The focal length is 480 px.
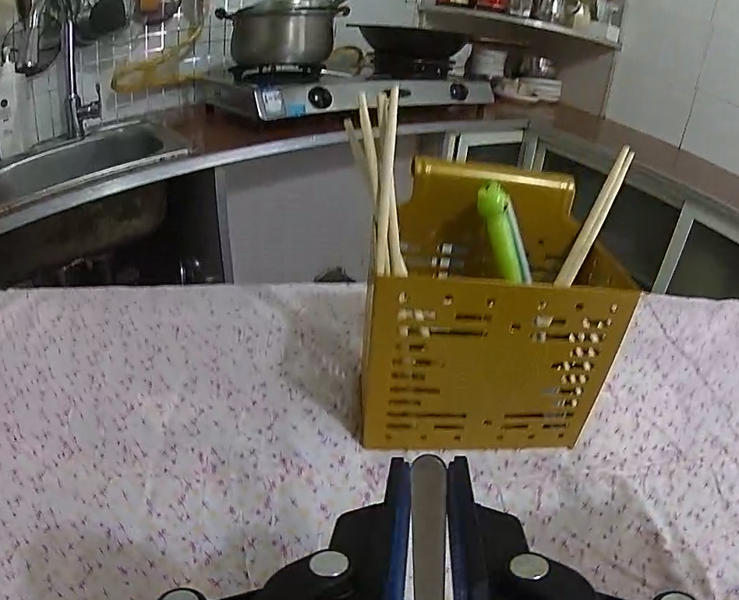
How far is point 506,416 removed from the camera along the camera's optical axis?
0.958 ft

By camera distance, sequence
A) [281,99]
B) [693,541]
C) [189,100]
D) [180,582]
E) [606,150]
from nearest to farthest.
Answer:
[180,582] → [693,541] → [281,99] → [606,150] → [189,100]

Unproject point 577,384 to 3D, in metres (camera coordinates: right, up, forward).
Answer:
(0.129, -0.051, 0.278)

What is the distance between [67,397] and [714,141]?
72.88 inches

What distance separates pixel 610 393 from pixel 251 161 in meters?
0.793

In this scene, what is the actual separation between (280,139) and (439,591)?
89.8cm

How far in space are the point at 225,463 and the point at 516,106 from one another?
1536mm

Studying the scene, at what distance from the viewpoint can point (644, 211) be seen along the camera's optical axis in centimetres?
111.6

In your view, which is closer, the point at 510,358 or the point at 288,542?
the point at 288,542

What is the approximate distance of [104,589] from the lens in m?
0.200

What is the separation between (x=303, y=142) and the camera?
2.997 ft

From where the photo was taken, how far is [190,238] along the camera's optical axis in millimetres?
1069

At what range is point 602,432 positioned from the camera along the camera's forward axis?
321 mm

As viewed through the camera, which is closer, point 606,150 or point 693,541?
point 693,541

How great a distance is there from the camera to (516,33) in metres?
1.652

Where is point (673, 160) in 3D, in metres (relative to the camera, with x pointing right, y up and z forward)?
(0.889, 0.448, 1.196)

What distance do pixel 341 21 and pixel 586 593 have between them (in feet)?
5.497

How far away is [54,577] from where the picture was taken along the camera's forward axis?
0.198 meters

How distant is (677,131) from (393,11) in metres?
1.102

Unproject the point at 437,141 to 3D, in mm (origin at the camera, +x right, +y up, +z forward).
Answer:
(164, 407, 1176)

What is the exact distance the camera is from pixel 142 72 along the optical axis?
1.082 meters

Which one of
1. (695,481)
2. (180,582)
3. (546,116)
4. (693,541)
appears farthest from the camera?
(546,116)
